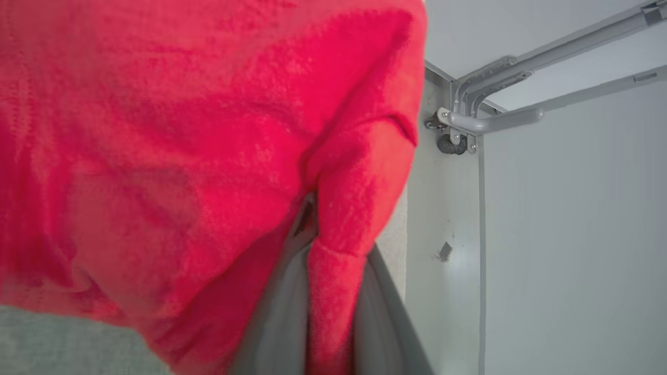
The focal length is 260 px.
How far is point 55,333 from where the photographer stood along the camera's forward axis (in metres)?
0.09

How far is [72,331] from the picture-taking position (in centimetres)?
9.4

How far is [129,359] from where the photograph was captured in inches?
4.09

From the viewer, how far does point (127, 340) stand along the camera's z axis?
104 mm
